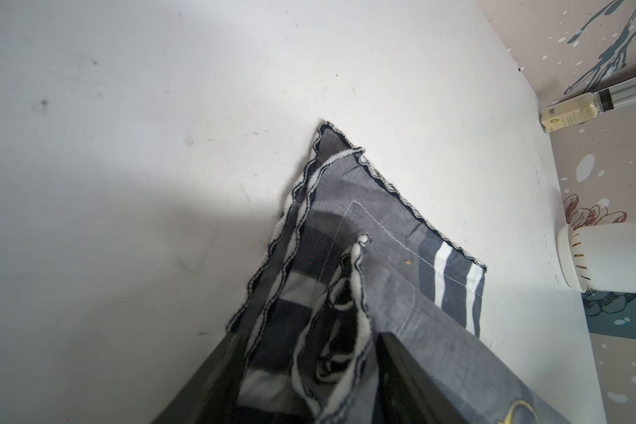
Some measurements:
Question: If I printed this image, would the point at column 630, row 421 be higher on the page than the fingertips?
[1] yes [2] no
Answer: 2

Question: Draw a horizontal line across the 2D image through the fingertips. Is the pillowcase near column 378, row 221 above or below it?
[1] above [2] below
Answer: 1

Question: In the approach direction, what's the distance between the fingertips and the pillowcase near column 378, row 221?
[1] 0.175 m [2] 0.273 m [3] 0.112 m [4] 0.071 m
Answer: 4

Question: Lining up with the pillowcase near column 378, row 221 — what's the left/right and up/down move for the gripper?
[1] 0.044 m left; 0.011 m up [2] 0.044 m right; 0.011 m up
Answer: 2

